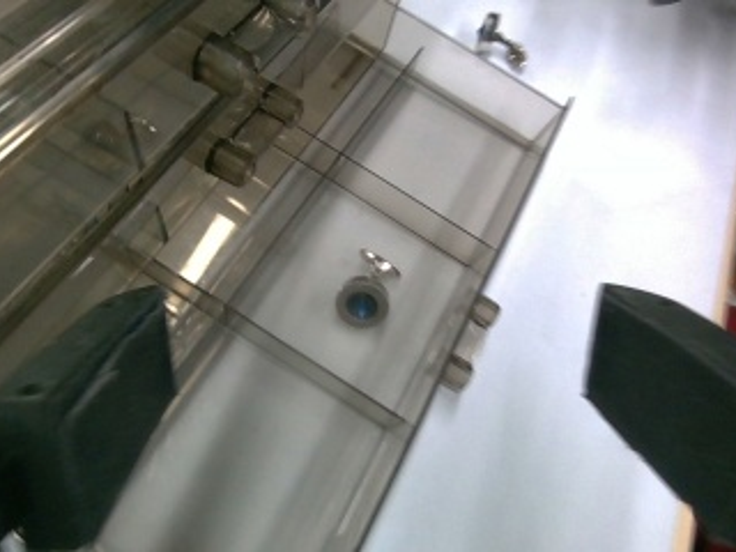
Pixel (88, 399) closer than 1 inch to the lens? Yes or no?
No
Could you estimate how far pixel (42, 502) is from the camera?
Roughly 2.3 inches.
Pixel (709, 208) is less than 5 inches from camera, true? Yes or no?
No
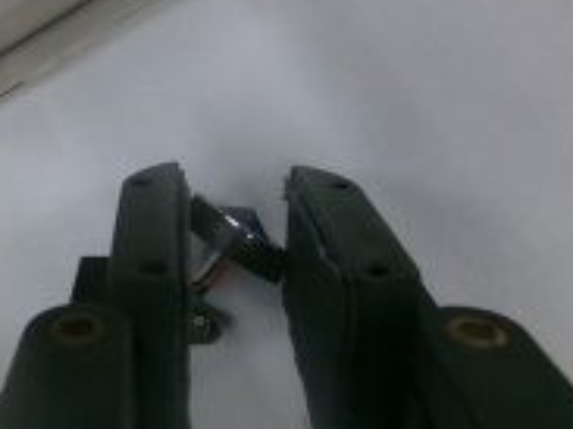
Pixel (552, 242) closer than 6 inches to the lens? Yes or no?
Yes
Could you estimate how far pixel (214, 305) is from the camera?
Roughly 4.4 inches.
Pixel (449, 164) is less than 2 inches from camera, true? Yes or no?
No
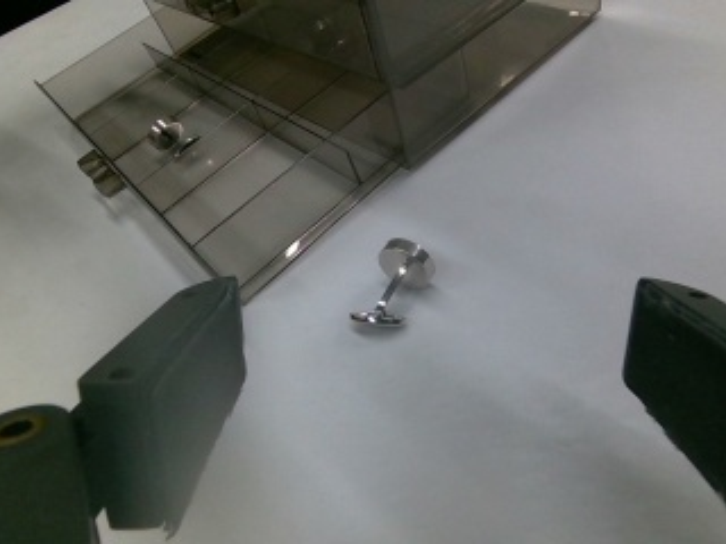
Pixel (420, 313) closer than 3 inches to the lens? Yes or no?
No
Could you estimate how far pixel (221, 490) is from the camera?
Roughly 5.4 inches.
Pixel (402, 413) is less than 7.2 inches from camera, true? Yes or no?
Yes
